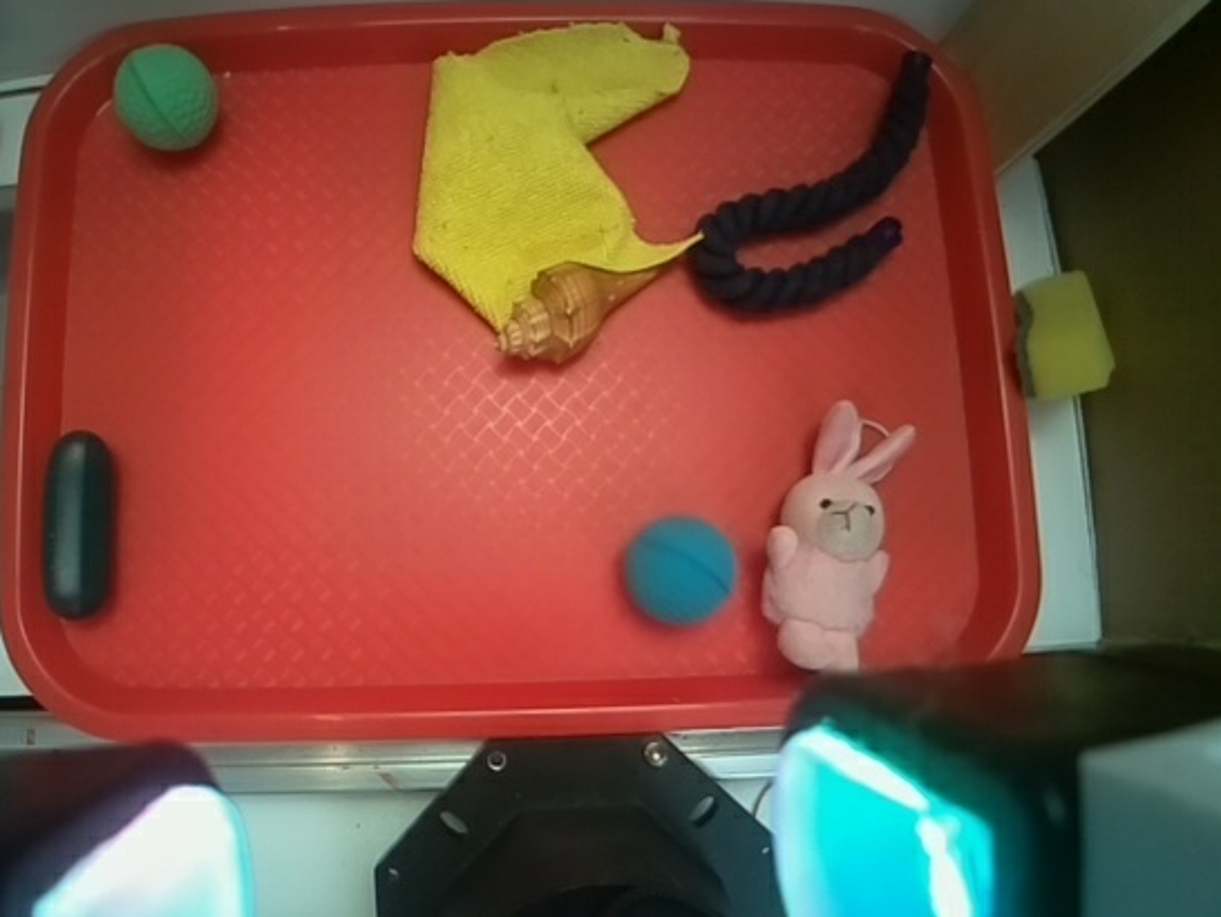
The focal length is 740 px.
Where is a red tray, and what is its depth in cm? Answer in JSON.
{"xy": [354, 490], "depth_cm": 30.6}
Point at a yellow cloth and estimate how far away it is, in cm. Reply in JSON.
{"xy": [522, 166], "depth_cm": 30.7}
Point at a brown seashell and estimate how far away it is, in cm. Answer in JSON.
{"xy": [569, 314], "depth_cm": 29.7}
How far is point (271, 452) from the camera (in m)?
0.307
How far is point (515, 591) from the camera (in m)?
0.303
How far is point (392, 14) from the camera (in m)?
0.304
